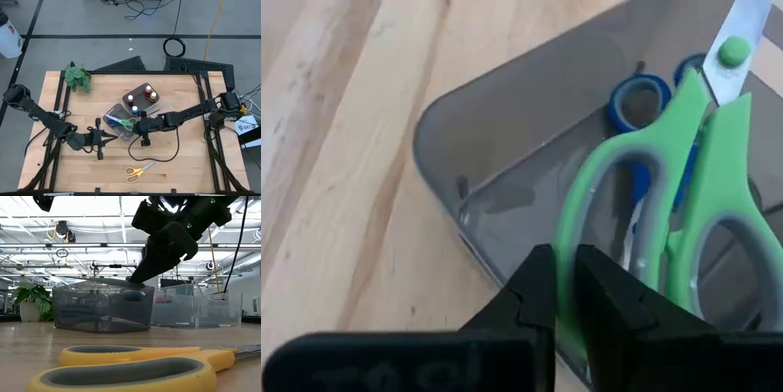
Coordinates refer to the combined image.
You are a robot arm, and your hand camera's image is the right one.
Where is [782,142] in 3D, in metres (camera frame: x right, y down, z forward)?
(0.163, -0.034, 0.214)

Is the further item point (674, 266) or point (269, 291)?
point (269, 291)

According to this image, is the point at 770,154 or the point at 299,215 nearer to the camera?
the point at 299,215

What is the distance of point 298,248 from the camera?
170mm

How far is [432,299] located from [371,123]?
0.107 metres

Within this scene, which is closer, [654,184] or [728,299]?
[654,184]

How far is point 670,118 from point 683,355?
8.8 cm

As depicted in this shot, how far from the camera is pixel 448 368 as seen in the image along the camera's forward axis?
35mm

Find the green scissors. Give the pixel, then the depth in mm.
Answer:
(691, 206), 107 mm

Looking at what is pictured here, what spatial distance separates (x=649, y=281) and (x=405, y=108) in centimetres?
17.1

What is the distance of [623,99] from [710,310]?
0.123 meters

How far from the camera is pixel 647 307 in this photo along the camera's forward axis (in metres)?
0.065

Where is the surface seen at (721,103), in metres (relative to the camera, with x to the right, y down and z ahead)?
(0.068, -0.032, 0.118)

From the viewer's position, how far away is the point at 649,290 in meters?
0.073

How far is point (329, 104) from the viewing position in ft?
0.668

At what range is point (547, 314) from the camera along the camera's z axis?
0.210ft

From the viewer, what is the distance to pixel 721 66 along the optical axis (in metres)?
0.122

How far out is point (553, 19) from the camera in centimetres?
25.6
